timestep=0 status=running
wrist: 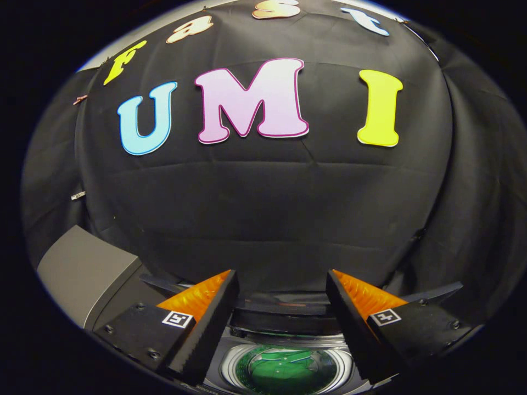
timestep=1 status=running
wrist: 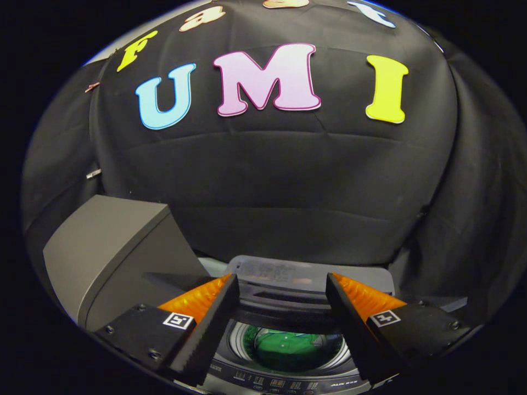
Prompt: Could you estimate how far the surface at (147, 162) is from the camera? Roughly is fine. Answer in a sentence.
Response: The distance between the lens and the surface at (147, 162) is 73 cm.

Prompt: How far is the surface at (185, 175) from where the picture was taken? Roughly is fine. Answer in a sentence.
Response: In this image, the depth of the surface at (185, 175) is roughly 75 cm.

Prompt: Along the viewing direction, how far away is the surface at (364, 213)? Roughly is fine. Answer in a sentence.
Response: The surface at (364, 213) has a depth from the camera of 72 cm.

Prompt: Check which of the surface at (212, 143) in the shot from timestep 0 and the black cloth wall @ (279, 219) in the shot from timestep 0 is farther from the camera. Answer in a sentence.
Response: Of the surface at (212, 143) in the shot from timestep 0 and the black cloth wall @ (279, 219) in the shot from timestep 0, the one with the larger depth is the black cloth wall @ (279, 219) in the shot from timestep 0.

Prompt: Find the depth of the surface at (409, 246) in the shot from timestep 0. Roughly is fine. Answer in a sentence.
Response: The camera's distance to the surface at (409, 246) in the shot from timestep 0 comes out to 67 cm.

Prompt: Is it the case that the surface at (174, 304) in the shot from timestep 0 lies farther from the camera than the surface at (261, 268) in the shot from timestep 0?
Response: no

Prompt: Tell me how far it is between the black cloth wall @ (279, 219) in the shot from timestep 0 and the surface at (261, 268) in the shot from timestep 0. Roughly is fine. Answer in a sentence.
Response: A straight line from the black cloth wall @ (279, 219) in the shot from timestep 0 to the surface at (261, 268) in the shot from timestep 0 would be 34 cm long.

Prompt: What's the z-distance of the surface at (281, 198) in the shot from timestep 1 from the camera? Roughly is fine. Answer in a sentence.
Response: Measured from the camera, the surface at (281, 198) in the shot from timestep 1 is 74 cm away.

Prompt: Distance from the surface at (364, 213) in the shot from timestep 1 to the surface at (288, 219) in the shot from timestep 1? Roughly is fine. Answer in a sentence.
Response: The surface at (364, 213) in the shot from timestep 1 lies at a distance from the surface at (288, 219) in the shot from timestep 1 of about 36 cm.

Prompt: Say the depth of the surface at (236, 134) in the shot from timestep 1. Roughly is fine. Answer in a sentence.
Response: The surface at (236, 134) in the shot from timestep 1 appears at a camera distance of 62 cm.

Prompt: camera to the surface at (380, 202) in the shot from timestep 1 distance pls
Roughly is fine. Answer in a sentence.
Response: The range from the camera to the surface at (380, 202) in the shot from timestep 1 is 67 cm.

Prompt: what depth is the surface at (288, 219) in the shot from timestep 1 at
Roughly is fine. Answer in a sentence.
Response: Seen from the camera, the surface at (288, 219) in the shot from timestep 1 lies at a depth of 81 cm.

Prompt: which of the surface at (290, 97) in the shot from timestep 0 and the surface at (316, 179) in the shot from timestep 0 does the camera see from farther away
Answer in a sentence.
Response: Checking the surface at (290, 97) in the shot from timestep 0 against the surface at (316, 179) in the shot from timestep 0, the farther from the camera turns out to be the surface at (316, 179) in the shot from timestep 0.

